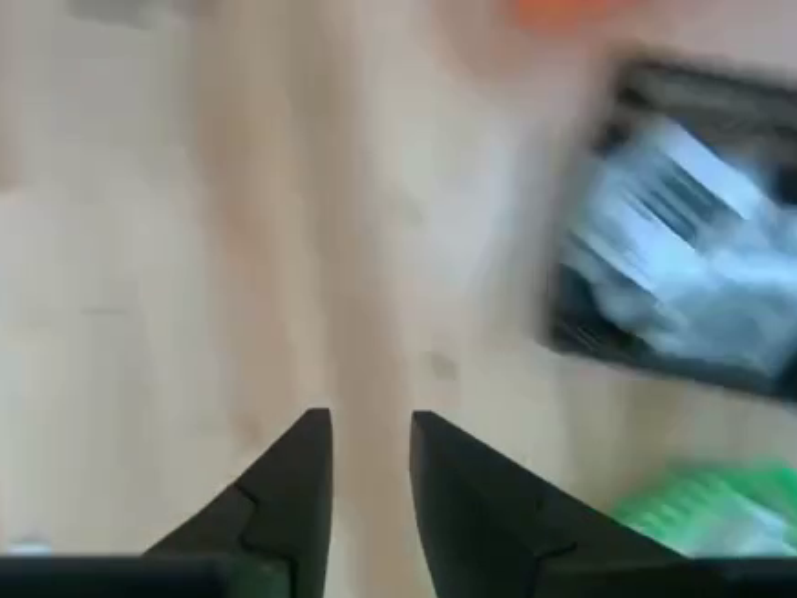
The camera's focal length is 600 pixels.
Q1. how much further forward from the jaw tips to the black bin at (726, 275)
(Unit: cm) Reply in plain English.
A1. For the fingertips to be even with the black bin at (726, 275), the arm must advance 13.5 centimetres.

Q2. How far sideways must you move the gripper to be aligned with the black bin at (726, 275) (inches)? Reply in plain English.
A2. Lining my fingers up with the black bin at (726, 275) takes a sideways move of 6.0 inches right.

